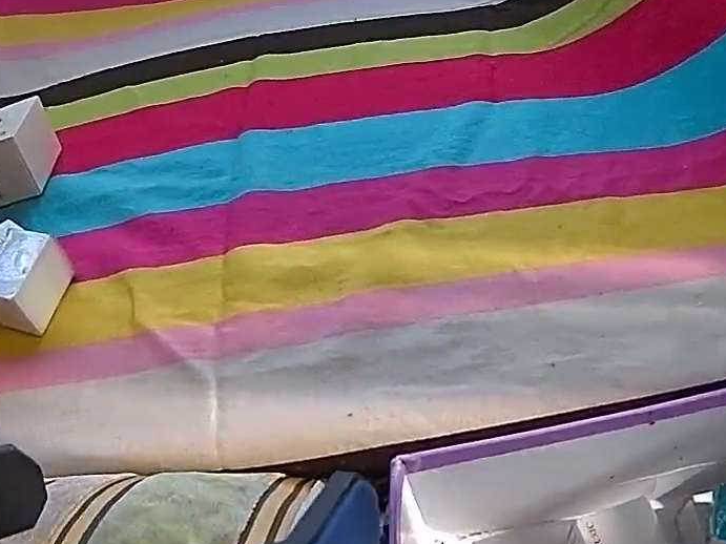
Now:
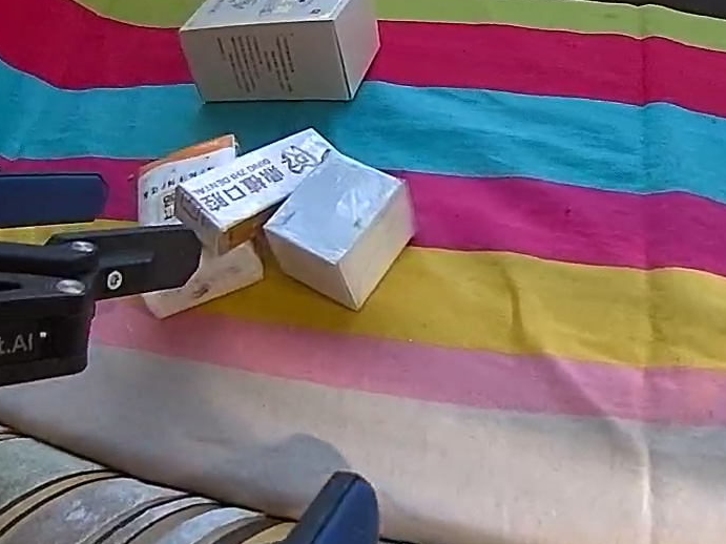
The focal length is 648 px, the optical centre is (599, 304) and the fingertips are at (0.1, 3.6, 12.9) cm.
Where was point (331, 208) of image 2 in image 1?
[9, 265]
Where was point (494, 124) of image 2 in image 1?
[133, 183]
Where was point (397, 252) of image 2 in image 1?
[63, 289]
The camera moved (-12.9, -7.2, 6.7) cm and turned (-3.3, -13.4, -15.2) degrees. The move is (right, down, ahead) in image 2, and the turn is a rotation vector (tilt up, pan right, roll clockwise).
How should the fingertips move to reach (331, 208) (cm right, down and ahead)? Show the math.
Match in image 1: (9, 265)
Lens distortion: too large to triangulate
Estimated depth ≈ 22.6 cm
Right of the camera ≈ -10.0 cm
Down from the camera ≈ -3.6 cm
Offset = (right, down, depth) - fingertips = (-10.0, -3.6, 22.6) - (0.1, 3.6, 12.9) = (-10.1, -7.2, 9.7) cm
Between the fingers? no
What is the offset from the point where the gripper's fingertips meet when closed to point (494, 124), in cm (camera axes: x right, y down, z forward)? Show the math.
Match in image 1: (133, 183)
Lens distortion: too large to triangulate
Estimated depth ≈ 30.5 cm
Right of the camera ≈ -5.1 cm
Down from the camera ≈ -8.8 cm
Offset = (right, down, depth) - fingertips = (-5.1, -8.8, 30.5) - (0.1, 3.6, 12.9) = (-5.2, -12.4, 17.6) cm
Between the fingers? no
